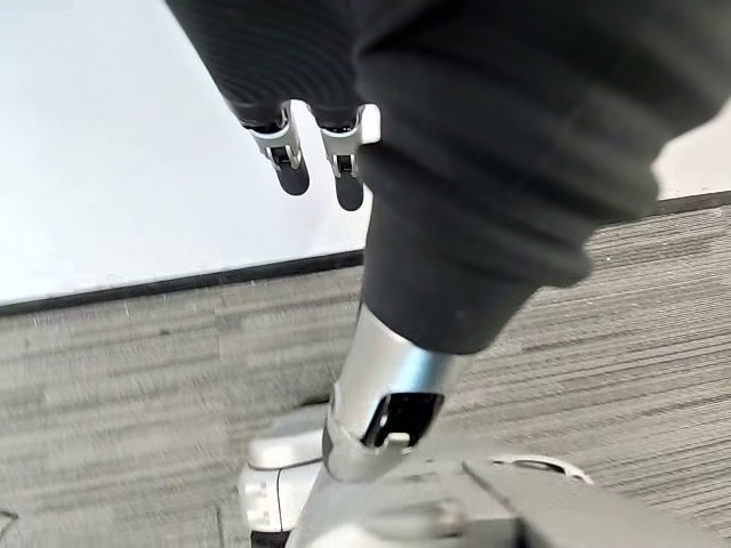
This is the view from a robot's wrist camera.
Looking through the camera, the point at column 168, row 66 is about nineteen centimetres away.
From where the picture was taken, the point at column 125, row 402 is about fifty-five centimetres away.
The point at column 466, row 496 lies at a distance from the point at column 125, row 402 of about sixty-two centimetres.
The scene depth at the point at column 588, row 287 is sixty-one centimetres.
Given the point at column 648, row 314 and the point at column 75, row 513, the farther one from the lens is the point at column 648, row 314.
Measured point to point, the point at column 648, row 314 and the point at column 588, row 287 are eleven centimetres apart.
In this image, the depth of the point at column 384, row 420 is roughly nine centimetres.
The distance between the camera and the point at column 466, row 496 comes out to ten centimetres.
